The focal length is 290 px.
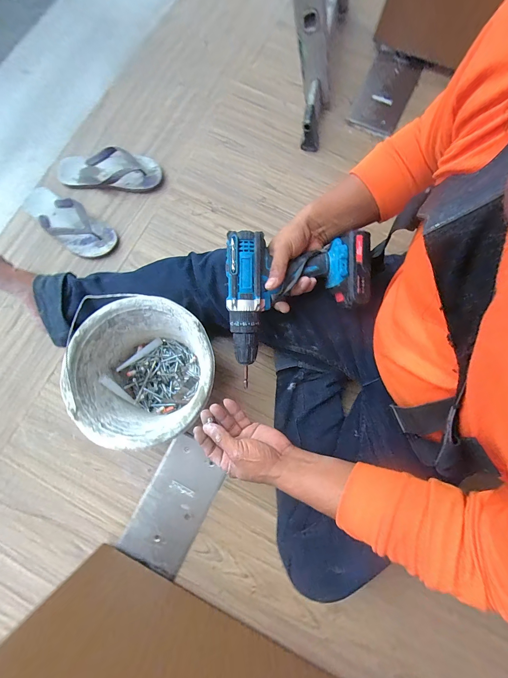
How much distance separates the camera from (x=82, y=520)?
0.565 metres

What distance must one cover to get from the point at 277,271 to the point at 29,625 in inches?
21.60

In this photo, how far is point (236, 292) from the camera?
0.411 meters

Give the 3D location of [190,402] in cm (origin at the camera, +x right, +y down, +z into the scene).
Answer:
(-13.0, 12.9, 58.8)

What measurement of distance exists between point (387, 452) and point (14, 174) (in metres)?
1.011

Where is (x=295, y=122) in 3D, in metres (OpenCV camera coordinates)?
(0.110, -0.573, 0.762)

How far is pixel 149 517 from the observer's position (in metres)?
0.566

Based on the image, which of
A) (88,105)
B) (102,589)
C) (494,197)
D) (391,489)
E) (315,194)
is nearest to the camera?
(494,197)

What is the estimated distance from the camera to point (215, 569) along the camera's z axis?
1.796 feet

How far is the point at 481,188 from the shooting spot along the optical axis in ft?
0.704

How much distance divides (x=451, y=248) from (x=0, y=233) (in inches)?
34.66

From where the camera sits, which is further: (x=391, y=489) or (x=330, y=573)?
(x=330, y=573)

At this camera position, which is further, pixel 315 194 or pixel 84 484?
pixel 315 194

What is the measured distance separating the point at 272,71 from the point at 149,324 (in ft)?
2.613

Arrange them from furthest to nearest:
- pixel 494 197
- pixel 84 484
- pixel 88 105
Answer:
1. pixel 88 105
2. pixel 84 484
3. pixel 494 197

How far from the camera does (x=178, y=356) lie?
0.614m

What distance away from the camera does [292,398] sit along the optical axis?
0.555m

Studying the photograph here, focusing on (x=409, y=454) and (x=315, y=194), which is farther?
(x=315, y=194)

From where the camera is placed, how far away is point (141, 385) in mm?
581

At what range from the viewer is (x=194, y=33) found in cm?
79.4

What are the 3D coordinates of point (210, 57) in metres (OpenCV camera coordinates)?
(-0.120, -0.777, 0.796)

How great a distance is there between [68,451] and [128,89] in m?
0.889

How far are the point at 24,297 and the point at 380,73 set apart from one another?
1025 mm
